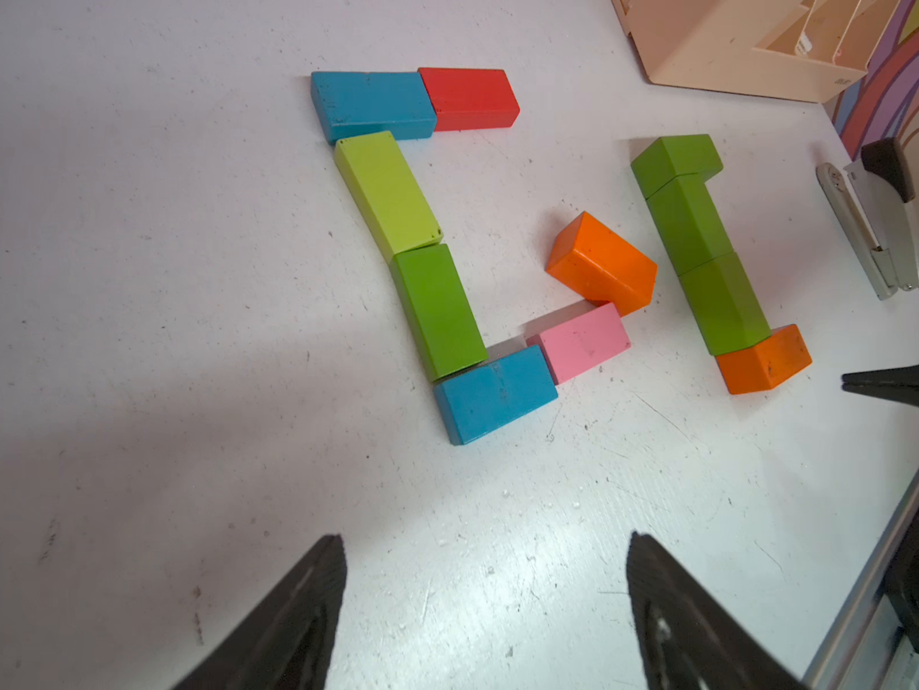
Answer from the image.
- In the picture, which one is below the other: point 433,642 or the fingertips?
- point 433,642
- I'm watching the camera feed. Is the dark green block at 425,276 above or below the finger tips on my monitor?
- above
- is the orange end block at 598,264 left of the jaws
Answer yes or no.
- no
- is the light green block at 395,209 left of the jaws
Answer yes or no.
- yes
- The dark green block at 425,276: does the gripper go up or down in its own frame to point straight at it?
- up
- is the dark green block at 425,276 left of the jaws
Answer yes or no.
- yes
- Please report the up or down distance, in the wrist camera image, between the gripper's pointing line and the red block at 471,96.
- up: 0.105 meters
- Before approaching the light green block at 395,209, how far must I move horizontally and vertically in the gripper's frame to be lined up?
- left: 0.044 meters; up: 0.055 meters
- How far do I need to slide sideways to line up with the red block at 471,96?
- left: 0.007 meters
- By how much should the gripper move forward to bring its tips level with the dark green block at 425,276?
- 0.121 meters
